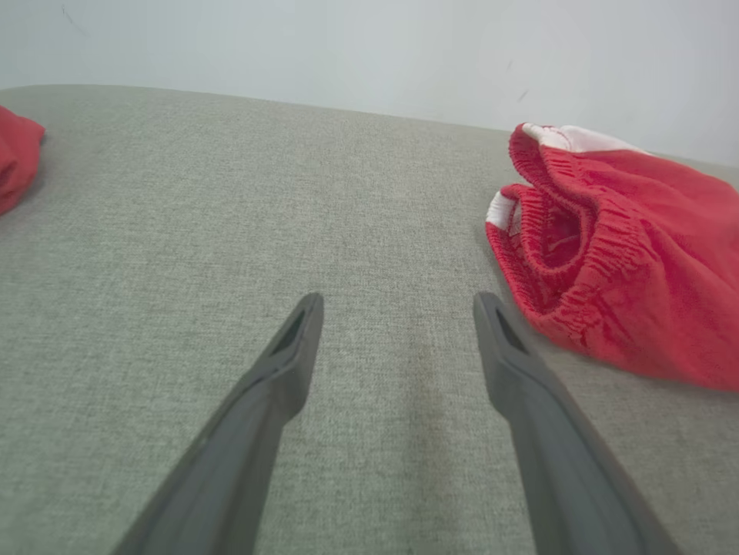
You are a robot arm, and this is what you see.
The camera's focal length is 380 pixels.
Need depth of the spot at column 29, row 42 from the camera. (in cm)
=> The spot at column 29, row 42 sits about 50.6 centimeters away.
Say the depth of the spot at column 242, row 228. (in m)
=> Estimated at 0.203 meters.
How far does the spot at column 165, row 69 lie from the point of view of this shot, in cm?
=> I'd estimate 53.0 centimeters.
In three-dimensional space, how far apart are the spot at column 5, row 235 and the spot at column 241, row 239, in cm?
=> It comes to 11.3 centimeters.
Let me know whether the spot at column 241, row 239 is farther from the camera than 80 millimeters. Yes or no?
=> Yes
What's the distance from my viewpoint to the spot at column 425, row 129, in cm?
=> It's about 34.4 centimeters away.
